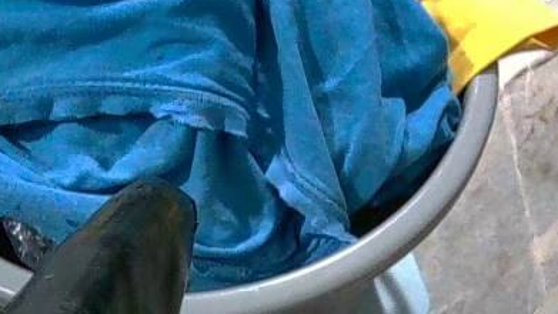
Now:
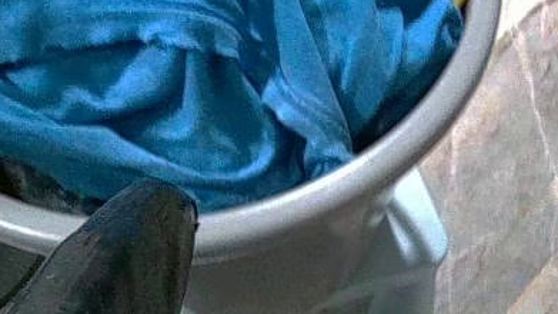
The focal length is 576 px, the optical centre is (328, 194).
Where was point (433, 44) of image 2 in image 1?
[432, 133]
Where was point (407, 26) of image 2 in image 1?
[409, 115]
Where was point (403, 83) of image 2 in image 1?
[402, 168]
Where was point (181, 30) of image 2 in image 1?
[194, 110]
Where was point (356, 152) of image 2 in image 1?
[355, 234]
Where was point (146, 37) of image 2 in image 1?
[158, 114]
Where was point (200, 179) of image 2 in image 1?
[199, 250]
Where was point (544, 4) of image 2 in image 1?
[529, 69]
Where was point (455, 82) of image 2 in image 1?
[452, 170]
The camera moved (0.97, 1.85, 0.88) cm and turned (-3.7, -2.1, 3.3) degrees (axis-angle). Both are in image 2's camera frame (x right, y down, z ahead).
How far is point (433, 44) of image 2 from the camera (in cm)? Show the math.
Same point in image 1: (432, 133)
Lens distortion: small
Corrected for the turn = (432, 133) rotated by (3.7, 2.1, -3.3) degrees = (450, 88)
Shift in y = 88 - 44 = 44 px
Pixels from centre = 88 - 194 = -106 px
Depth = (focal length * move down - pixels from centre * move ahead) / shift = (576 * 1.85 - (-106) * 0.88) / 44 = (1065.6 - (-93.28)) / 44 = 1158.88 / 44 = 26.3 cm
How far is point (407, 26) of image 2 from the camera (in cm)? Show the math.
Same point in image 1: (409, 115)
Lens distortion: small
Corrected for the turn = (409, 115) rotated by (3.7, 2.1, -3.3) degrees = (426, 71)
Shift in y = 71 - 26 = 45 px
Pixels from centre = 71 - 194 = -123 px
Depth = (focal length * move down - pixels from centre * move ahead) / shift = (576 * 1.85 - (-123) * 0.88) / 45 = (1065.6 - (-108.24)) / 45 = 1173.84 / 45 = 26.1 cm
